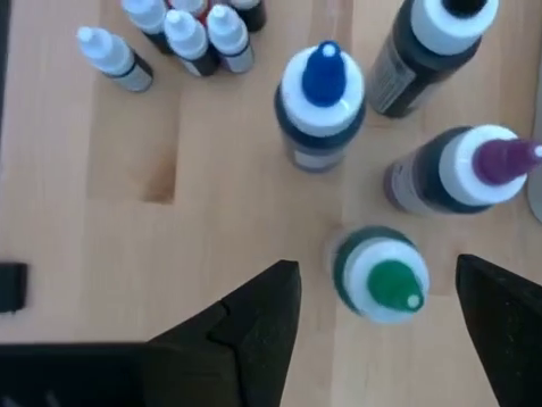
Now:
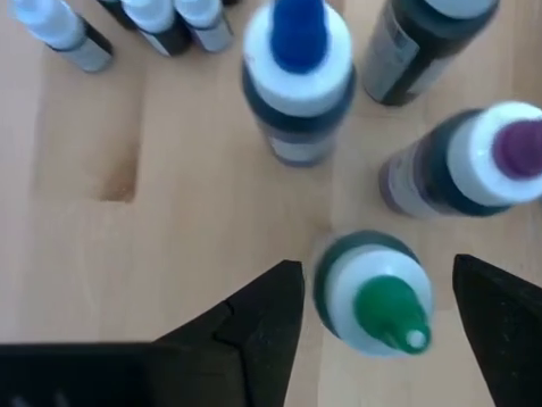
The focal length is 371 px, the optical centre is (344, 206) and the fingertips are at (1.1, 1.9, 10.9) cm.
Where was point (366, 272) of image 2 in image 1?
[376, 257]
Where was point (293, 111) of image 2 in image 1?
[315, 133]
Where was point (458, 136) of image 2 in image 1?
[447, 150]
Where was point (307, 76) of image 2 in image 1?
[328, 108]
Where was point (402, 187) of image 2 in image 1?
[403, 188]
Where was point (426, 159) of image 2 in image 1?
[422, 167]
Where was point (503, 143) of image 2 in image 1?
[480, 158]
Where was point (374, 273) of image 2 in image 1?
[382, 258]
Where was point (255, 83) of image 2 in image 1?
[287, 112]
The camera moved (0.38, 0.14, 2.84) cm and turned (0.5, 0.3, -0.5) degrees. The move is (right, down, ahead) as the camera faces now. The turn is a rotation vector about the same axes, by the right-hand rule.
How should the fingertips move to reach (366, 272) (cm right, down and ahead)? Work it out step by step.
Match in image 1: (376, 257)
Lens distortion: small
Corrected for the turn = (376, 257) rotated by (-0.5, -0.3, 0.5) degrees = (374, 261)
Parallax in y = 261 - 272 = -11 px
Pixels from centre = 261 - 206 = 55 px
Depth = (focal length * move down - pixels from centre * move ahead) / parallax = (371 * 0.14 - 55 * 2.84) / (-11) = (51.94 - 156.2) / (-11) = -104.26 / (-11) = 9.5 cm
Right of the camera = (x - centre x) * depth / focal length = (366 - 344) * 9.5 / 371 = 0.6 cm
Down from the camera = (y - centre y) * depth / focal length = (272 - 206) * 9.5 / 371 = 1.7 cm
From the fingertips = (right, down, depth) - fingertips = (0.6, 1.7, 9.5) - (1.1, 1.9, 10.9) = (-0.5, -0.2, -1.4) cm
Between the fingers? yes
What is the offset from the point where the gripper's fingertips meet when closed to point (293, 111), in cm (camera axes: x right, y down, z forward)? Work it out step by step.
Match in image 1: (315, 133)
Lens distortion: small
Corrected for the turn = (315, 133) rotated by (-0.5, -0.3, 0.5) degrees = (314, 136)
Parallax in y = 136 - 111 = 25 px
Pixels from centre = 136 - 206 = -70 px
Depth = (focal length * move down - pixels from centre * move ahead) / parallax = (371 * 0.14 - (-70) * 2.84) / 25 = (51.94 - (-198.8)) / 25 = 250.74 / 25 = 10.0 cm
Right of the camera = (x - centre x) * depth / focal length = (293 - 344) * 10.0 / 371 = -1.4 cm
Down from the camera = (y - centre y) * depth / focal length = (111 - 206) * 10.0 / 371 = -2.6 cm
From the fingertips = (right, down, depth) - fingertips = (-1.4, -2.6, 10.0) - (1.1, 1.9, 10.9) = (-2.5, -4.5, -0.9) cm
Between the fingers? no
